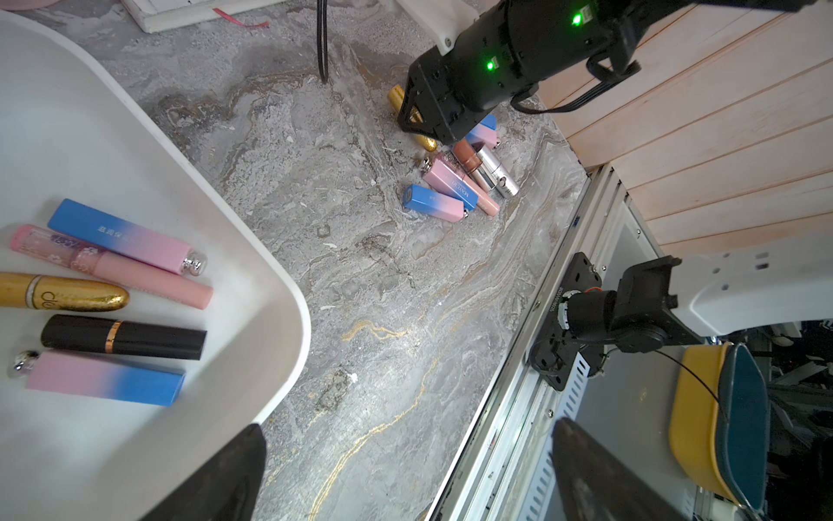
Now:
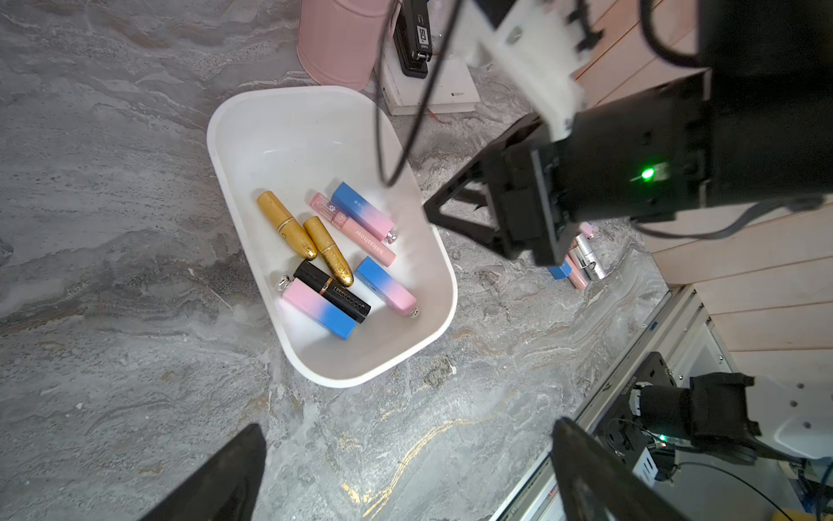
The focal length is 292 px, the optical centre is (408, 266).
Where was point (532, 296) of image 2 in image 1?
[438, 245]
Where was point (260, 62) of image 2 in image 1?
out of view
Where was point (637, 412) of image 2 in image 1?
[565, 326]
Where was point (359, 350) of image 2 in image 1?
[195, 431]
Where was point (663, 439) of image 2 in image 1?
[592, 341]
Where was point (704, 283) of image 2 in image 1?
[621, 158]
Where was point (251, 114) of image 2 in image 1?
out of view
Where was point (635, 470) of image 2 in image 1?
[570, 379]
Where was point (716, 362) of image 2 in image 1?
[634, 238]
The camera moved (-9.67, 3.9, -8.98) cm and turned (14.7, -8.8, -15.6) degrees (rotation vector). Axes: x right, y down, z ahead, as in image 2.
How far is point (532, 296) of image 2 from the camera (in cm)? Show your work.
Same point in image 1: (438, 245)
Lens distortion: small
With the camera's turn undone = (438, 245) rotated by (-14.7, 8.8, 15.6) degrees = (479, 336)
Disparity in x = 479 − 532 = -53 px
Pixels from centre = 479 − 408 = 71 px
Depth = (focal length × move right − pixels from centre × move ahead) / disparity = (292 × (-9.67) − 71 × (-8.98)) / (-53) = (-2823.64 − (-637.58)) / (-53) = -2186.06 / (-53) = 41.2 cm
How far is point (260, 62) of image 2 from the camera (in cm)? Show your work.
Same point in image 1: out of view, so can't triangulate
Estimated depth ≈ 32.4 cm
